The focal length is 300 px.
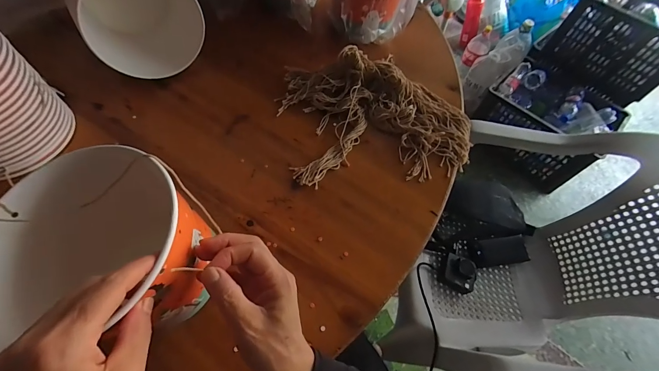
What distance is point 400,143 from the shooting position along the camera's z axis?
47.2 centimetres

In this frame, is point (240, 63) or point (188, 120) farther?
point (240, 63)

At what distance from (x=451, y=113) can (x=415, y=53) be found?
223 mm

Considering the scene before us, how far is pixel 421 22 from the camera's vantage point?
65.6 cm

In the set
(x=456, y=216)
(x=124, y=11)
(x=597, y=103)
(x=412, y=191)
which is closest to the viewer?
(x=412, y=191)

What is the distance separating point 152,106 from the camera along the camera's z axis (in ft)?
1.599

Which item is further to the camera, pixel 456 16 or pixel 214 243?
pixel 456 16

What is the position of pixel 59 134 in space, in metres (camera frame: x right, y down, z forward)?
(-0.387, -0.073, 0.427)

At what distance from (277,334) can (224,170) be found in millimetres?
270

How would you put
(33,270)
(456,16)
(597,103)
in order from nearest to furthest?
(33,270) → (597,103) → (456,16)

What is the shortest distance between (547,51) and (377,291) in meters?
1.460

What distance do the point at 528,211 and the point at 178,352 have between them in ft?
4.859

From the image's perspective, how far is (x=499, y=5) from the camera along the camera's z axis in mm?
1575

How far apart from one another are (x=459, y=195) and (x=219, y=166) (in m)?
0.639

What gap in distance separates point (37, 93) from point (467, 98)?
161.7 centimetres

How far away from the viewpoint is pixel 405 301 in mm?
699

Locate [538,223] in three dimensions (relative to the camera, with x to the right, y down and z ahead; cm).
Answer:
(92.9, 16.8, 132.1)

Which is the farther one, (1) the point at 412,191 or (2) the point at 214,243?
(1) the point at 412,191

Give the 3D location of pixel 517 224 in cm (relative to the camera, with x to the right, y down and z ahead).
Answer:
(50.2, 10.5, 79.6)

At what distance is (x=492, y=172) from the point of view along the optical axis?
135.0cm

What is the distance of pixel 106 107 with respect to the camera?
0.477 metres

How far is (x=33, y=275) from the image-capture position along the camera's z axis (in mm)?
252

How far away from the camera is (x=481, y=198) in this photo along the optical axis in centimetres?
80.7
